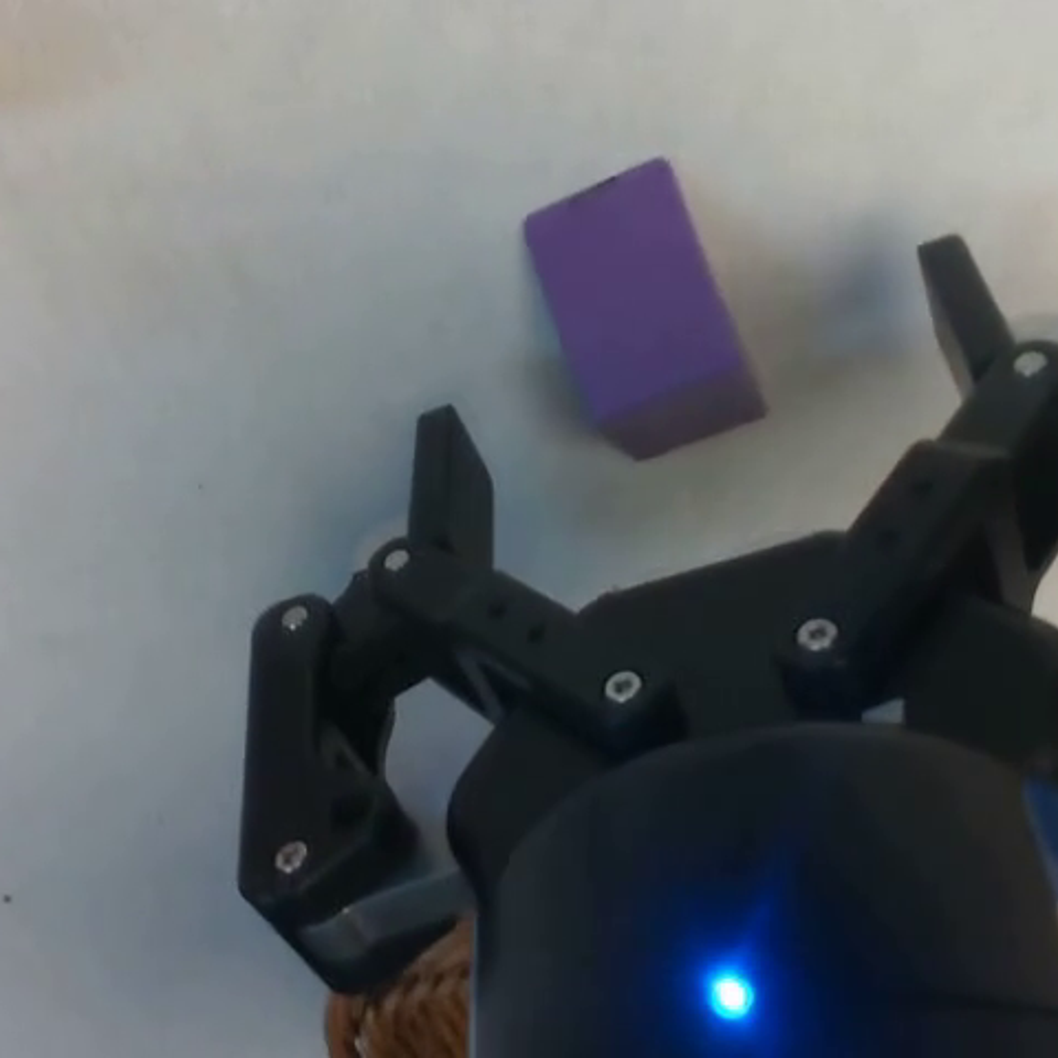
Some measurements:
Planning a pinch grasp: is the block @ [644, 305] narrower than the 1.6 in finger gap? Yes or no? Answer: Yes
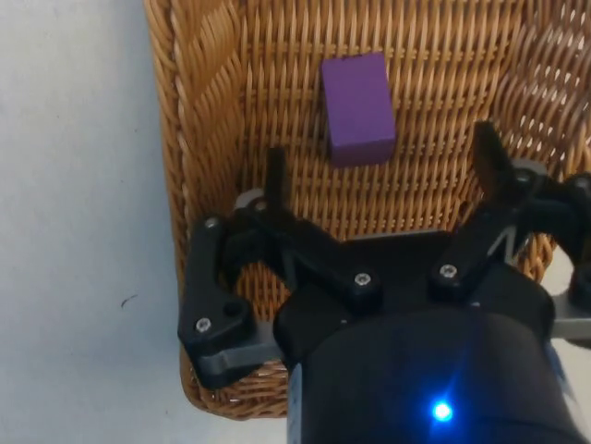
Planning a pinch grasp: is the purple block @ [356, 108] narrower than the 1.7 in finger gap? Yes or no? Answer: Yes
